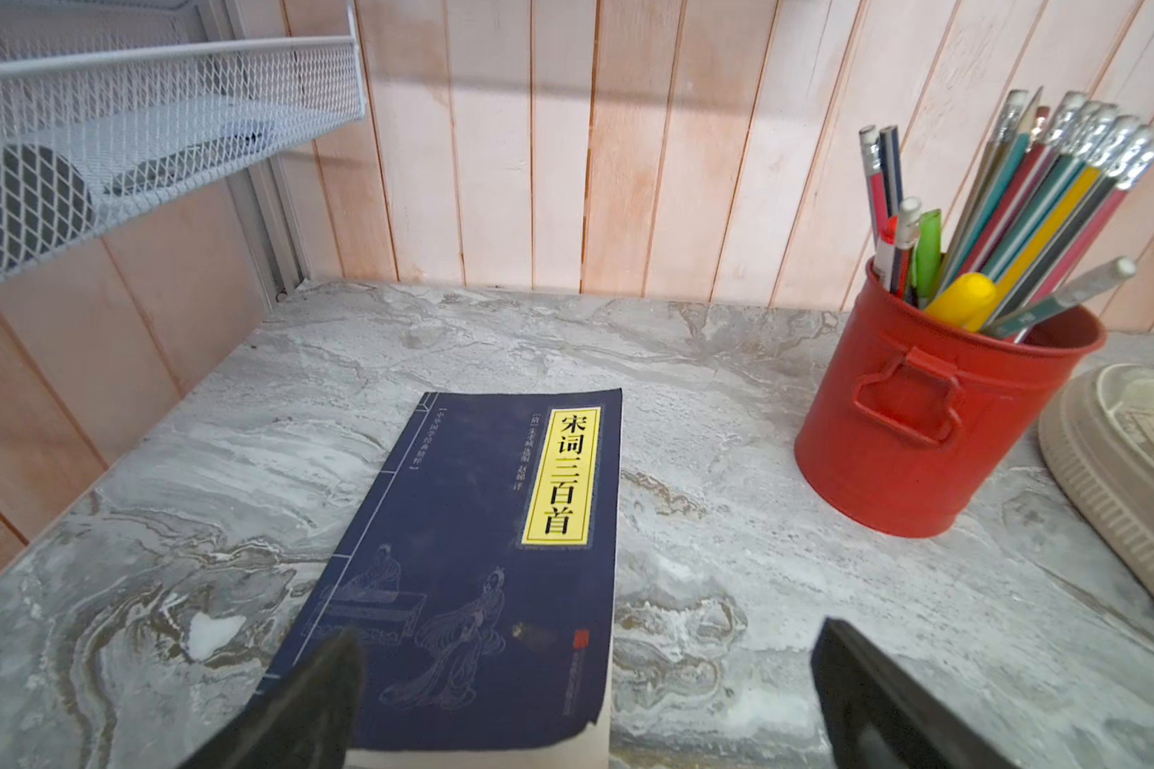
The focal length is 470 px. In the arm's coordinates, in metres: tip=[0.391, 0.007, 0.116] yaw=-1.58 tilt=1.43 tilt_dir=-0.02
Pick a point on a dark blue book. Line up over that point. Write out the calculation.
Dark blue book: pixel (467, 575)
Spot straight below the gripper: below the image
Gap right in the image: about -0.047 m
Gap up in the image: about 0.070 m
Image right, in the arm's axes = (cos(yaw), sin(yaw)) = (cos(-1.58), sin(-1.58)) = (-0.009, -1.000)
Image up, in the arm's axes = (-sin(yaw), cos(yaw)) = (1.000, -0.009)
Move = gap right * image right + gap up * image up = -0.047 * (-0.009, -1.000) + 0.070 * (1.000, -0.009) = (0.070, 0.046) m
Goal = tip + move = (0.391, 0.007) + (0.070, 0.046) = (0.461, 0.053) m
Length of the move = sqrt(0.070^2 + 0.046^2) = 0.084 m
Lined up already (within 0.02 m)? 0.084 >= 0.02, so no
